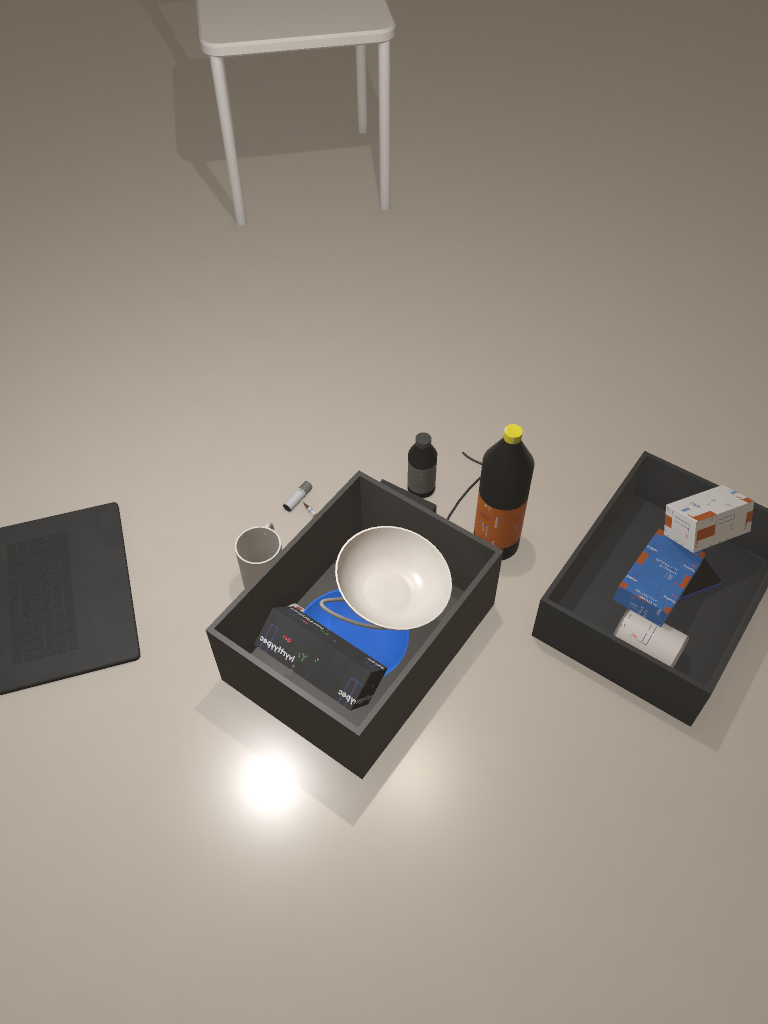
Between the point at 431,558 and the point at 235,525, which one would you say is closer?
the point at 431,558

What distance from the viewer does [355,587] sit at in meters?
1.479

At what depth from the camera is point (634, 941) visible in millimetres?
1280

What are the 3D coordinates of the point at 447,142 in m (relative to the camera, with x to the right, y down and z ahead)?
(0.181, -1.054, 2.556)

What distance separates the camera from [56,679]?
1.529m

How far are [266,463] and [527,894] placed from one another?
95.0cm

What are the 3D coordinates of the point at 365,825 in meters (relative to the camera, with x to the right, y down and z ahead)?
(-0.029, 0.484, 1.382)

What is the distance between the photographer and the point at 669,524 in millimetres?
1574

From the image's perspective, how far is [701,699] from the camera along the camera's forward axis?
1.406m

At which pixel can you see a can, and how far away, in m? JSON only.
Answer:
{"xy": [652, 637], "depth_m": 1.495}

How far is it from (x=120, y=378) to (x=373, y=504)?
72.5cm

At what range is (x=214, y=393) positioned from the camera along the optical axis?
6.405 feet

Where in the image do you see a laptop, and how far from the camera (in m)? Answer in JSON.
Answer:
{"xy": [64, 598], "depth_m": 1.621}

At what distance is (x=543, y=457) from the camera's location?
1.834 metres

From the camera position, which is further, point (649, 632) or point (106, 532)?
point (106, 532)

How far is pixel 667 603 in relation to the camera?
1.489 metres

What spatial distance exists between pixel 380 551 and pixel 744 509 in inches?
24.97

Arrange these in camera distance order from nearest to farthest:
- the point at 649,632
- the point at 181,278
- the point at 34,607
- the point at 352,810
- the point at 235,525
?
the point at 352,810
the point at 649,632
the point at 34,607
the point at 235,525
the point at 181,278

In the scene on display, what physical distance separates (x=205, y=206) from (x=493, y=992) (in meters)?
1.963
